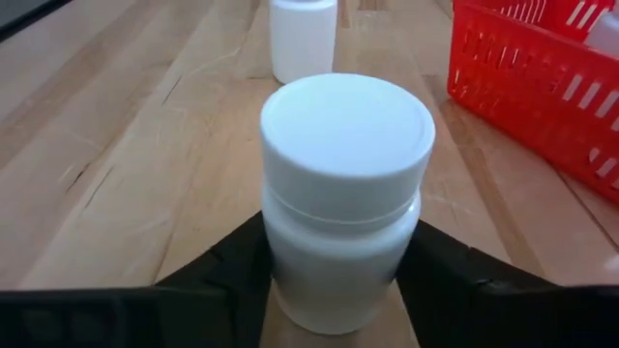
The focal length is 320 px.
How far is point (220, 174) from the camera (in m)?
0.148
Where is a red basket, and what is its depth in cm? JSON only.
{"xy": [532, 80], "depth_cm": 14.5}
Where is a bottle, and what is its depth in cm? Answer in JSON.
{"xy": [346, 126], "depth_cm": 6.0}
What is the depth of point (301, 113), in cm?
6.3
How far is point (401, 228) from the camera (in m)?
0.067
